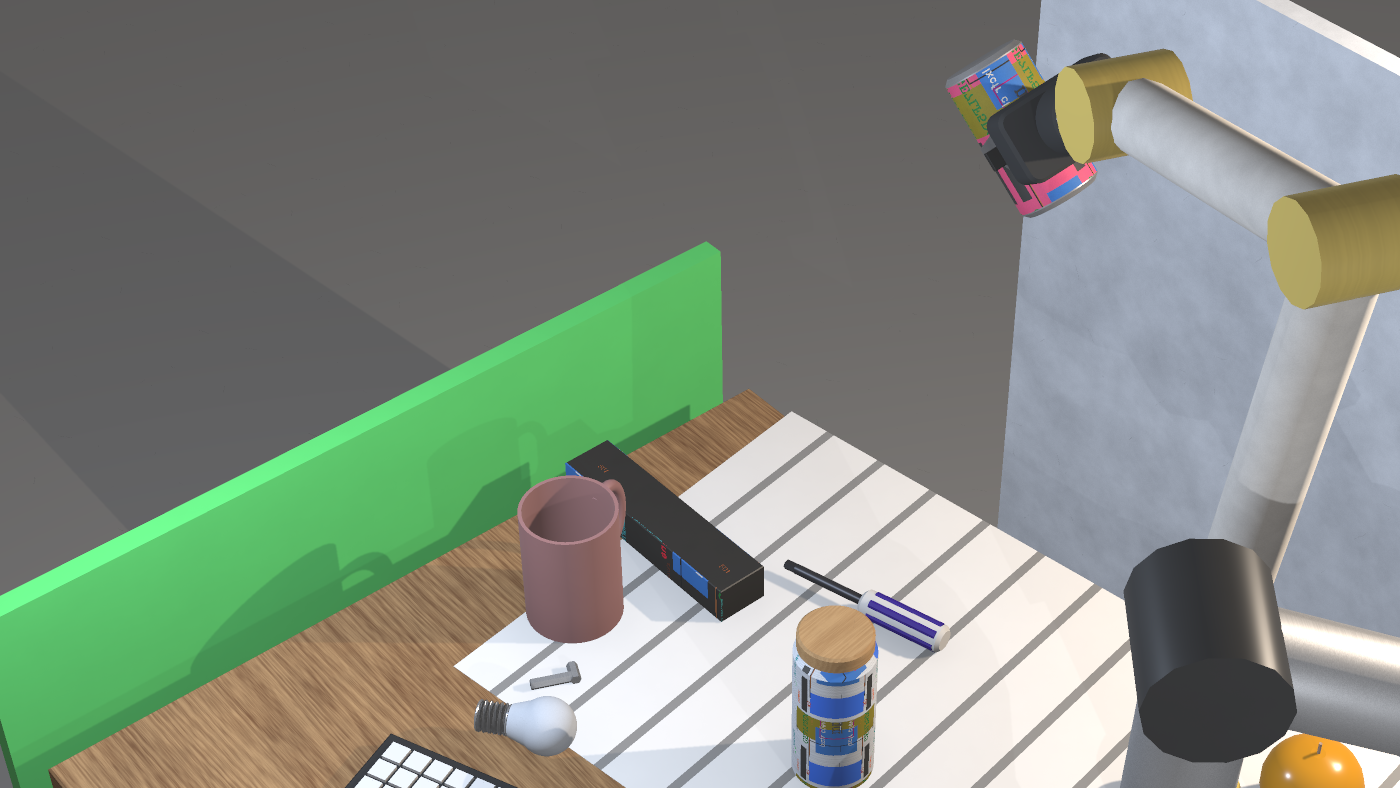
- depth of the mug at pixel x=576, y=572 (metres): 1.95
- 3D dist the bulb at pixel x=530, y=723 to pixel x=617, y=613 (metres): 0.16
- the hex key at pixel x=558, y=678 range from camera (metres): 1.96
- camera depth of the jar at pixel x=834, y=698 (metres): 1.80
- Euclidean the mug at pixel x=576, y=572–the hex key at pixel x=558, y=678 (metres): 0.09
